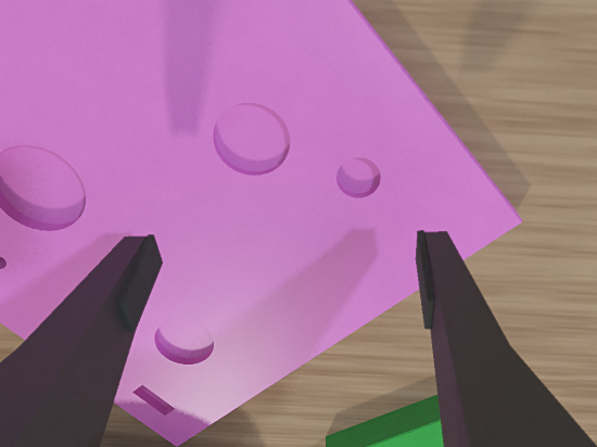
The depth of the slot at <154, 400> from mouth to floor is 0.4 centimeters.
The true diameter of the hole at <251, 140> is 2.4 centimeters.
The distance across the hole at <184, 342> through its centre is 2.2 centimeters.
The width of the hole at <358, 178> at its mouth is 1.4 centimeters.
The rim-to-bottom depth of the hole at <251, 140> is 0.3 centimeters.
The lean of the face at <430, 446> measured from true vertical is 90 deg.
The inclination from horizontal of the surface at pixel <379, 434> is 90 deg.
